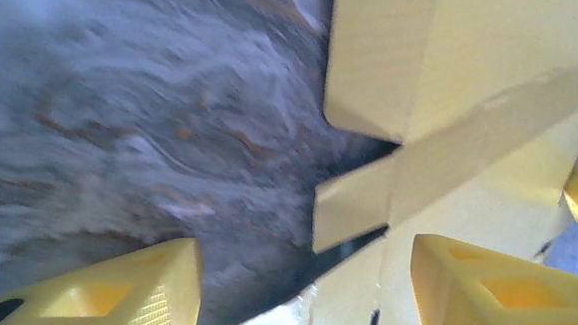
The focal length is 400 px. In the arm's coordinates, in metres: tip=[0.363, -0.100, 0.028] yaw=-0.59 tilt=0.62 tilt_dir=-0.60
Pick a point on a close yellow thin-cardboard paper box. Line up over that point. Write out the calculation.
Close yellow thin-cardboard paper box: pixel (473, 44)
Where the gripper would land: (269, 220)
Gap right in the image: about 0.072 m
Gap up in the image: about 0.036 m
Image right, in the arm's axes = (cos(yaw), sin(yaw)) = (cos(-0.59), sin(-0.59)) = (0.831, -0.556)
Image up, in the arm's axes = (-sin(yaw), cos(yaw)) = (0.556, 0.831)
Move = gap right * image right + gap up * image up = 0.072 * (0.831, -0.556) + 0.036 * (0.556, 0.831) = (0.080, -0.010) m
Target = tip + move = (0.363, -0.100) + (0.080, -0.010) = (0.443, -0.110) m
Distance to move = sqrt(0.080^2 + (-0.010)^2) = 0.081 m
Lined up before moving (within 0.02 m)? 0.081 >= 0.02, so no
